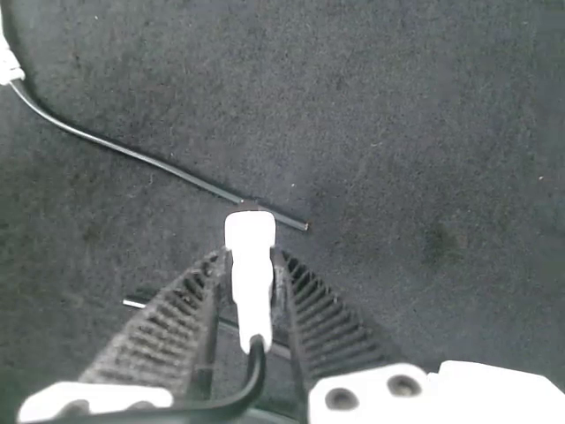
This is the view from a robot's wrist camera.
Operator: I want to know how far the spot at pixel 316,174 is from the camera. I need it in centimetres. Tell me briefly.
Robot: About 17.0 centimeters from the camera.
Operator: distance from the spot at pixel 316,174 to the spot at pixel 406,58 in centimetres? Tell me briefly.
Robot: They're about 6.1 centimeters apart.
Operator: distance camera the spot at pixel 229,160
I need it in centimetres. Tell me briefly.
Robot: It's roughly 16.8 centimeters from the lens.
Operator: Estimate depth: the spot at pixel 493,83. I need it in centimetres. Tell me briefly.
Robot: Maybe 17.1 centimeters.
